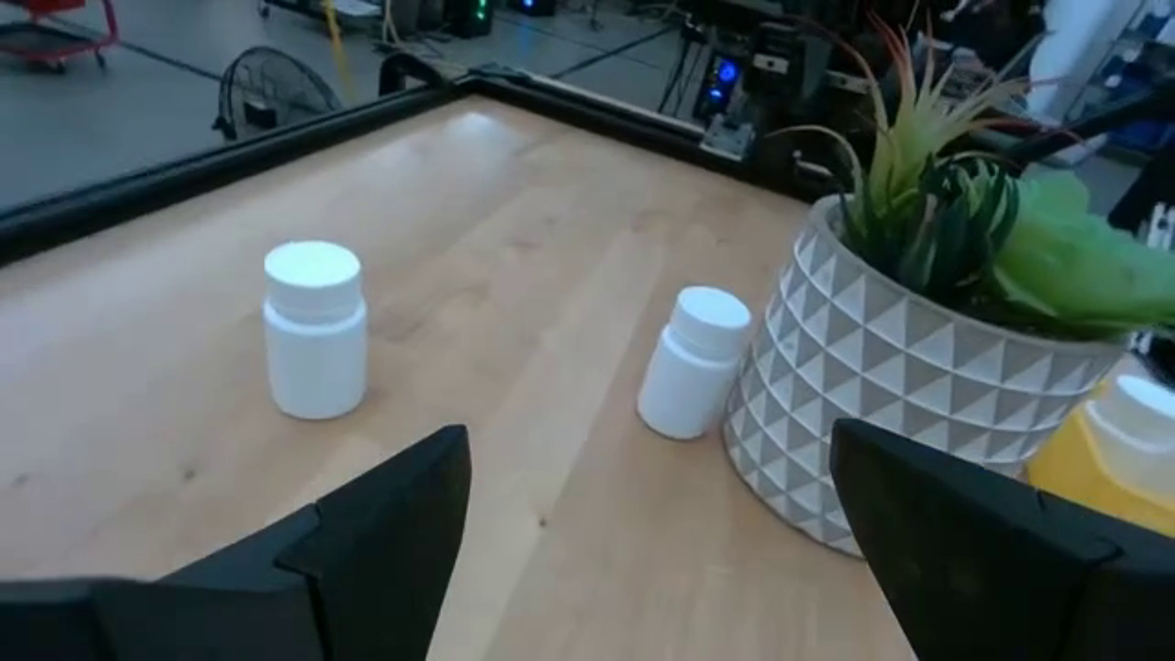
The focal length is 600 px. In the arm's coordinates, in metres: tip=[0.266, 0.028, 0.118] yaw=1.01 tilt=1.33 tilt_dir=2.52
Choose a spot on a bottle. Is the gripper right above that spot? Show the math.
Bottle: pixel (316, 309)
Spot straight below the gripper: below the image
Gap right in the image ≈ -0.104 m
Gap up in the image ≈ 0.118 m
Image right, in the arm's axes = (cos(yaw), sin(yaw)) = (cos(1.01), sin(1.01)) = (0.532, 0.847)
Image up, in the arm's axes = (-sin(yaw), cos(yaw)) = (-0.847, 0.532)
Move = gap right × image right + gap up × image up = -0.104 × (0.532, 0.847) + 0.118 × (-0.847, 0.532) = (-0.155, -0.025) m
Goal = tip + move = (0.266, 0.028) + (-0.155, -0.025) = (0.111, 0.003) m
Length of the move = √((-0.155)² + (-0.025)²) = 0.157 m
Lined up (within 0.02 m)? 0.157 ≥ 0.02, so no
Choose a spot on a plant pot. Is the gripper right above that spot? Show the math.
Plant pot: pixel (863, 351)
Spot straight below the gripper: below the image
Gap right in the image ≈ 0.104 m
Gap up in the image ≈ 0.105 m
Image right, in the arm's axes = (cos(yaw), sin(yaw)) = (cos(1.01), sin(1.01)) = (0.532, 0.847)
Image up, in the arm's axes = (-sin(yaw), cos(yaw)) = (-0.847, 0.532)
Move = gap right × image right + gap up × image up = 0.104 × (0.532, 0.847) + 0.105 × (-0.847, 0.532) = (-0.034, 0.144) m
Goal = tip + move = (0.266, 0.028) + (-0.034, 0.144) = (0.232, 0.172) m
Length of the move = √((-0.034)² + 0.144²) = 0.148 m
Lined up (within 0.02 m)? 0.148 ≥ 0.02, so no
